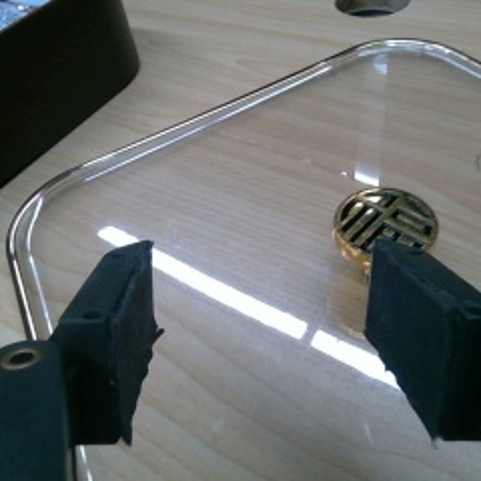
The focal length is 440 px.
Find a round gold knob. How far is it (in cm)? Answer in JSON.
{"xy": [385, 223], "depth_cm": 14.3}
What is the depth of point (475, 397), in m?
0.071
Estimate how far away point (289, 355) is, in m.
0.149
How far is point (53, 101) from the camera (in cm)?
23.5
